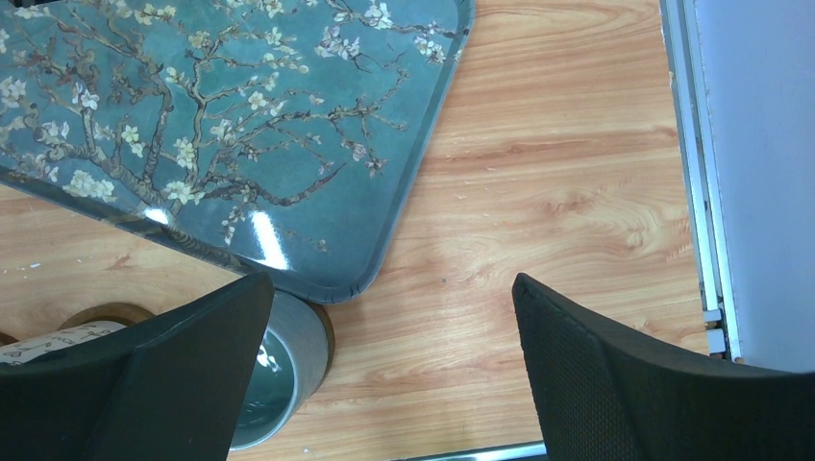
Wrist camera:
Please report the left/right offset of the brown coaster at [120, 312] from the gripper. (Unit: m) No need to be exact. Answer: Looks like 0.24 m left.
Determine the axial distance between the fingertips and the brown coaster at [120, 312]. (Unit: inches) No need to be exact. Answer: Roughly 3 in ahead of the tips.
